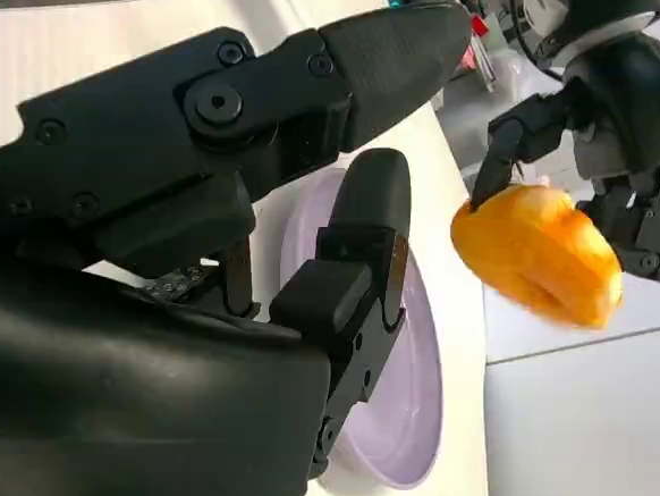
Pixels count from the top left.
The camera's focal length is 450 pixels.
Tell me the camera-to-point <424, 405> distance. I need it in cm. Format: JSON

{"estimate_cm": 36.7}

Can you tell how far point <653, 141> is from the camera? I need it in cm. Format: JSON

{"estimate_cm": 20.7}

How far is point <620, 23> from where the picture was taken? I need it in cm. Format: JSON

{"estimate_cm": 21.6}

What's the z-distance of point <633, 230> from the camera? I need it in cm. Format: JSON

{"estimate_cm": 22.7}

